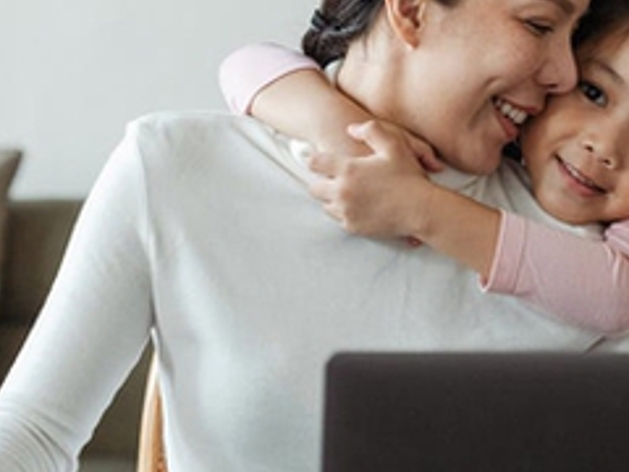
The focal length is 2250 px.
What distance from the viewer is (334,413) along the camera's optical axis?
1125 mm

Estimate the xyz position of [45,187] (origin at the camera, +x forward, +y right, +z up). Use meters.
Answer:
(3.70, -0.44, 0.08)

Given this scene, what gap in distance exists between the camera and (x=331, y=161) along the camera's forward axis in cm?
167

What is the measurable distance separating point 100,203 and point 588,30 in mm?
405

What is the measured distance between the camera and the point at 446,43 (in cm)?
171

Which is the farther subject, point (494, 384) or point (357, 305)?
point (357, 305)

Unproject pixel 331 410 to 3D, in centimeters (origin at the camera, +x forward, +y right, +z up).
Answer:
(112, 1, -9)

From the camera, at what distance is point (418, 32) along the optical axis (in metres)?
1.73

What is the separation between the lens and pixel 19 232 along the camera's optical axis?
3.42 m

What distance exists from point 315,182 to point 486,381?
0.58 meters

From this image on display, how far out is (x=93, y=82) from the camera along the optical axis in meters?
3.66

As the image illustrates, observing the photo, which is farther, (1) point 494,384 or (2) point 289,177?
(2) point 289,177

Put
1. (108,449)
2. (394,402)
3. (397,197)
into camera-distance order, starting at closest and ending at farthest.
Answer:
(394,402) < (397,197) < (108,449)

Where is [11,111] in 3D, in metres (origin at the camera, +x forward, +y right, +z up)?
(3.68, -0.50, 0.20)

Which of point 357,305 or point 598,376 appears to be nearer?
point 598,376

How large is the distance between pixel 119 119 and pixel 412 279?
2.00m

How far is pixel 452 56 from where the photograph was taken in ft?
5.61

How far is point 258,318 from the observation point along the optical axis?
170cm

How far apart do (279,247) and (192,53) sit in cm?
196

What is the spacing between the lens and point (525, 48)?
169 cm

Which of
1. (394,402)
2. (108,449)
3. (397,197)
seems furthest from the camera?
(108,449)

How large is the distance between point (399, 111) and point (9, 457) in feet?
1.36

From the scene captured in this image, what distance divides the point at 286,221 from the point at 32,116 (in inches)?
79.4
